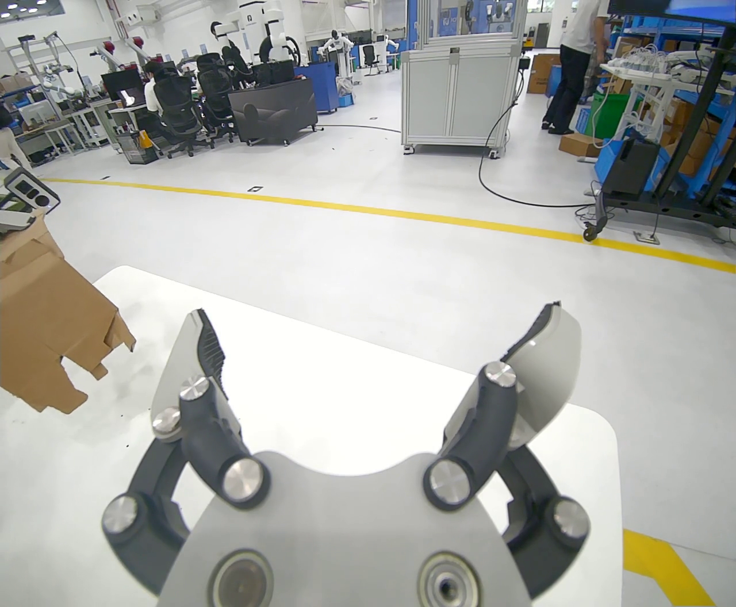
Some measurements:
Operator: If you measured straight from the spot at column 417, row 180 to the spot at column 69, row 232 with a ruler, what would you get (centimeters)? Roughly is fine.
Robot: 289 cm.
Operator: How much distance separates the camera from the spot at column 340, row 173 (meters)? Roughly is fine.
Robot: 2.48 m.
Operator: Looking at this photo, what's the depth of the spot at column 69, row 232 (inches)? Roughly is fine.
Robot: 83 in.
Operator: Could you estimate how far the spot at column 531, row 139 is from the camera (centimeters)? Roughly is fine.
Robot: 282 cm.
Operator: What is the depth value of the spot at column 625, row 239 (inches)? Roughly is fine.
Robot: 57 in.
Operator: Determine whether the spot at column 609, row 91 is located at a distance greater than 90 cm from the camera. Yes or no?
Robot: Yes.
